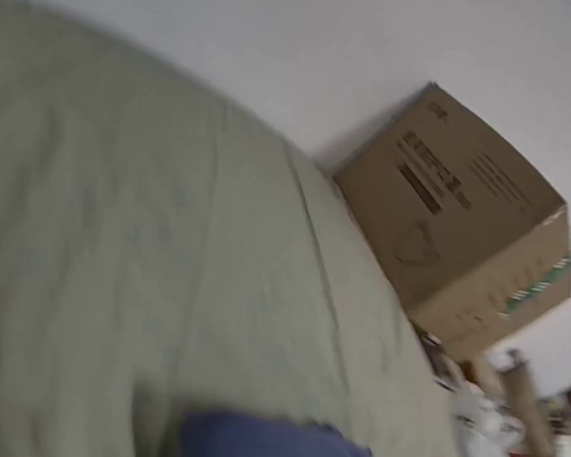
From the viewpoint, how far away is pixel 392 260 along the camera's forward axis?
986 millimetres

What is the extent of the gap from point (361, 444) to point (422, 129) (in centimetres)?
100.5

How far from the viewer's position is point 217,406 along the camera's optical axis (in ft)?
0.752

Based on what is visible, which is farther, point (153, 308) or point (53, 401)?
point (153, 308)

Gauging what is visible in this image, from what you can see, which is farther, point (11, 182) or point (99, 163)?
point (99, 163)

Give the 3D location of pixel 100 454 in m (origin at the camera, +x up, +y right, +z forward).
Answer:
(-0.111, -0.089, 0.144)

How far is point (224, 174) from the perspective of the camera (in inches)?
19.81

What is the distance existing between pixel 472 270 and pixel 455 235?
0.343 ft

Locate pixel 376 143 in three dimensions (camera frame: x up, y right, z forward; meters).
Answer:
(0.287, 0.306, 1.240)

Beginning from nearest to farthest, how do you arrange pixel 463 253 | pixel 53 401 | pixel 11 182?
pixel 53 401 < pixel 11 182 < pixel 463 253

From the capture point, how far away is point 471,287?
86.8cm

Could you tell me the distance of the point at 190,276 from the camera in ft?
0.985

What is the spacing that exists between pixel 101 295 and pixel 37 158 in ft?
0.446

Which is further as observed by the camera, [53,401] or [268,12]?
[268,12]

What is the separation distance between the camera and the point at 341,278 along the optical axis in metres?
0.611

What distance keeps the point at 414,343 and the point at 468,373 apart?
1.961ft

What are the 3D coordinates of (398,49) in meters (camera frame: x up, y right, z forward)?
(0.547, 0.364, 1.066)

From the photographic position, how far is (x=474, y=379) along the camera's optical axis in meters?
1.179

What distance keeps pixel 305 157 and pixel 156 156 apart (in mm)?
683

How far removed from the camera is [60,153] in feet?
0.913

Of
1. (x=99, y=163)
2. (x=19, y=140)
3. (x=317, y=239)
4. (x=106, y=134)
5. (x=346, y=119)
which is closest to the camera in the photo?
(x=19, y=140)

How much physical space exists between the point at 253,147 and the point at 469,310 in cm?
69.3

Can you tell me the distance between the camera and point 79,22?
0.584 meters
